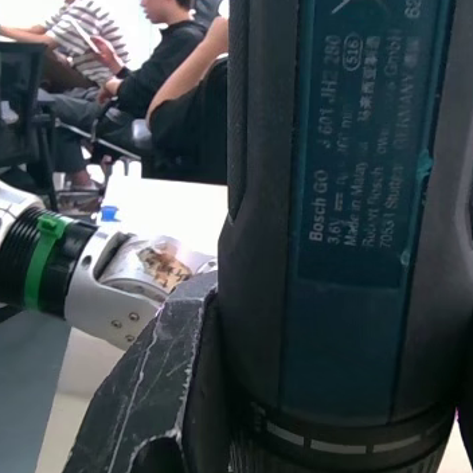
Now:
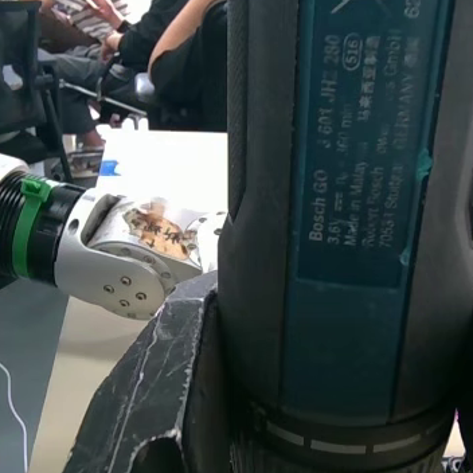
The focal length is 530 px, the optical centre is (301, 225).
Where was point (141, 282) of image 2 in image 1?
hidden
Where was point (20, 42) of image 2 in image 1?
[21, 81]
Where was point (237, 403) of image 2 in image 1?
on the gripper
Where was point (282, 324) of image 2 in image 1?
on the gripper
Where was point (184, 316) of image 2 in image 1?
on the gripper
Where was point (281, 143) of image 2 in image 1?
on the gripper
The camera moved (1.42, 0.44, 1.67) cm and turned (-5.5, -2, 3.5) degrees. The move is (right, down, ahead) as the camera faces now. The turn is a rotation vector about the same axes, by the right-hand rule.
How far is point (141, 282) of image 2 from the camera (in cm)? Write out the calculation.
Same point in image 1: hidden, so can't triangulate
Depth by eye: about 26.5 cm
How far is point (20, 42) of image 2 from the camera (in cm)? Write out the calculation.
Same point in image 1: (21, 81)
Lens distortion: small
Without the rotation = (21, 81) rotated by (5.5, 2, -3.5) degrees = (27, 45)
Disparity in x = 27 - 20 = 7 px, too small to triangulate
Depth by eye: about 145.1 cm
